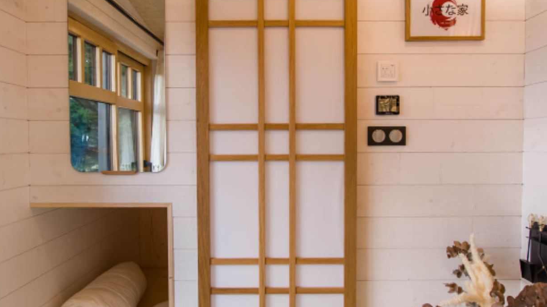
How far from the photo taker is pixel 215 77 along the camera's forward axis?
216 centimetres

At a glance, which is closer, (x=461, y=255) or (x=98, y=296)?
(x=461, y=255)

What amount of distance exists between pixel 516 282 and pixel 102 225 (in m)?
2.27

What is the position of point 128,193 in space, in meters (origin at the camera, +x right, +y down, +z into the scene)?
(-0.64, 0.18, 2.17)

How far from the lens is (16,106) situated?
2076 millimetres

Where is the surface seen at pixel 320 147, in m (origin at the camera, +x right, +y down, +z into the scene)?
(0.20, -0.02, 2.15)

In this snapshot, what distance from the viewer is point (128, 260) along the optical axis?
11.1 feet

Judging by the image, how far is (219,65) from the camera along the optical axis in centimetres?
216

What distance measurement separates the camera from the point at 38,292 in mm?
2183

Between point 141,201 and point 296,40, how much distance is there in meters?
0.97

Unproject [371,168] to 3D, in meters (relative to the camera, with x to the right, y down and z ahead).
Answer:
(0.44, 0.07, 2.20)

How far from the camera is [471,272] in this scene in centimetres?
188

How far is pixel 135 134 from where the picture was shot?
218cm

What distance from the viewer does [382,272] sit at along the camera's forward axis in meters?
2.20

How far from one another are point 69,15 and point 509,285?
228cm

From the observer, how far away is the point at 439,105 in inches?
86.7

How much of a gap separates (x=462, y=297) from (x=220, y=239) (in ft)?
3.32

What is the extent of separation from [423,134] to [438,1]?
575 millimetres

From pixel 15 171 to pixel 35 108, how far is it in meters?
0.30
